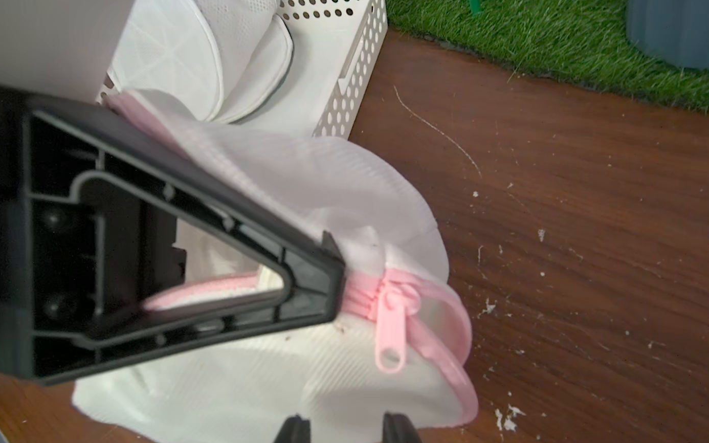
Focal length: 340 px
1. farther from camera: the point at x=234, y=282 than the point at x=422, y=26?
No
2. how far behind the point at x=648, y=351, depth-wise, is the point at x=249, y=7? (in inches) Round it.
Approximately 7 in
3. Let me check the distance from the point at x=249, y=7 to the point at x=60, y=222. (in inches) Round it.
Approximately 15 in
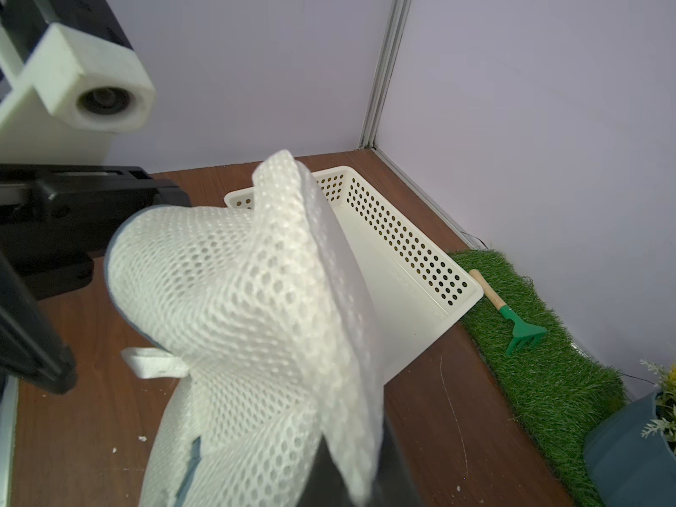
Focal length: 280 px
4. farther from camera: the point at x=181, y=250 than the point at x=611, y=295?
No
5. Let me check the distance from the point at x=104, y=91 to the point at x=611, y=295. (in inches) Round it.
Approximately 25 in
